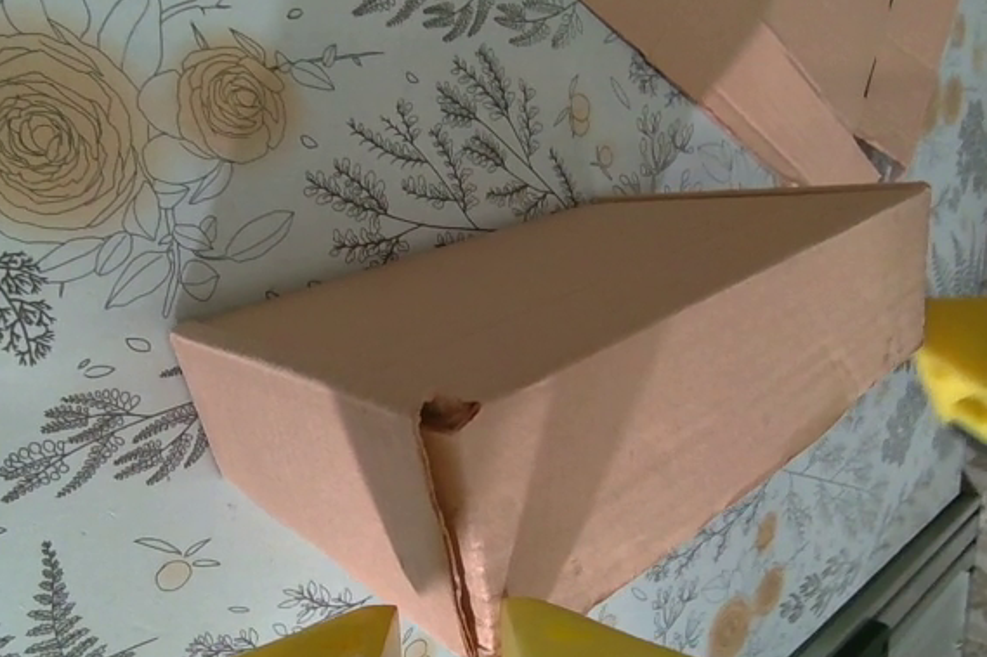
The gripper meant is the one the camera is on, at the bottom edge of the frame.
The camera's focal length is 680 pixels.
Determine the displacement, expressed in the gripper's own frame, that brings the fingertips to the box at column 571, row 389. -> 0.017 m right, 0.031 m up, 0.016 m forward.
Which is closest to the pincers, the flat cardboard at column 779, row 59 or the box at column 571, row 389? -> The box.
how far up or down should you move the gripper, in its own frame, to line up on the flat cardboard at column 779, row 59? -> 0.074 m up.
